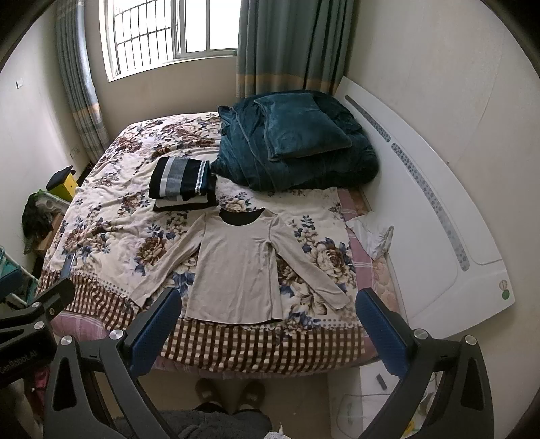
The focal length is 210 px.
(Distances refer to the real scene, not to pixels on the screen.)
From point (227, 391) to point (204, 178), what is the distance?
124.9cm

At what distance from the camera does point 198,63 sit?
3.903 ft

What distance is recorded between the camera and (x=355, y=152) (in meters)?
0.883

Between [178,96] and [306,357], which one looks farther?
[178,96]

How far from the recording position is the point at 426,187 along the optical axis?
0.626 metres

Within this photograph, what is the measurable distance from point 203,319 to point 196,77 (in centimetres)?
168.6

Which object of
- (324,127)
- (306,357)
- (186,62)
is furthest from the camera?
(186,62)

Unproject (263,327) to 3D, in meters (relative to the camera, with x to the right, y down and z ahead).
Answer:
(-0.022, 0.329, 0.622)

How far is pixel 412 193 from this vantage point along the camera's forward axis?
0.703 m

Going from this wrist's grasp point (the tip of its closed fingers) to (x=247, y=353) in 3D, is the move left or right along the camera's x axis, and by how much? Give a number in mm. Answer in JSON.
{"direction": "left", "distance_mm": 74}

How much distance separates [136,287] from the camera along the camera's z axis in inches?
25.19

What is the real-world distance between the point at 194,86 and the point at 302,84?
0.874m

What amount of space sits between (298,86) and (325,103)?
1.526 feet

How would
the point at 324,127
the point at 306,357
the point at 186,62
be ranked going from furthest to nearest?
1. the point at 186,62
2. the point at 324,127
3. the point at 306,357

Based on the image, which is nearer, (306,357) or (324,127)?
(306,357)

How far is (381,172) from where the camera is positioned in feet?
2.933

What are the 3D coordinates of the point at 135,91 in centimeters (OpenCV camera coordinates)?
(-117.8, -118.4, 125.3)

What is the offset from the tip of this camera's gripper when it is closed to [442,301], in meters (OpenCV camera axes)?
(0.572, 0.214, 0.355)

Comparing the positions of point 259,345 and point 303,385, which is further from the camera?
point 303,385

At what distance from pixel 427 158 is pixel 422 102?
260mm

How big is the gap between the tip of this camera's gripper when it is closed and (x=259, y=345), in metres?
0.573

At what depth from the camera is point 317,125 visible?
840mm

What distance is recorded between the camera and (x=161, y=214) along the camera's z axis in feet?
2.773

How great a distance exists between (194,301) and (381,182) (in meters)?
0.965

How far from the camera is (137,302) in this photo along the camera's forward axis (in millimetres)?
612

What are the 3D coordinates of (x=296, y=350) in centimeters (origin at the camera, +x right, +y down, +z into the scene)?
(8.4, 40.5, 59.1)

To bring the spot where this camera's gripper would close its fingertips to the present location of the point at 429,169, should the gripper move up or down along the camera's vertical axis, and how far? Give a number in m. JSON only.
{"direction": "up", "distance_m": 0.254}
